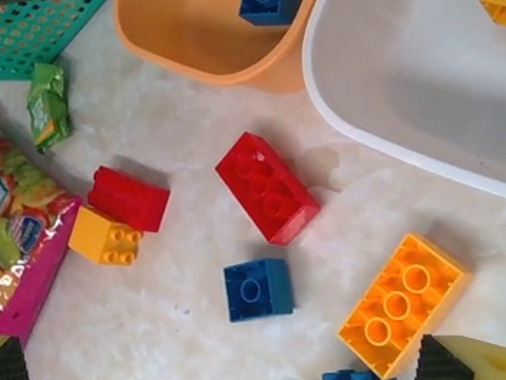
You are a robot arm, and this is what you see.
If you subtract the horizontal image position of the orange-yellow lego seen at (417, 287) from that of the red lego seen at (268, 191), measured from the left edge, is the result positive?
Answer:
no
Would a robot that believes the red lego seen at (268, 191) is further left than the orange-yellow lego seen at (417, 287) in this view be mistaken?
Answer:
no
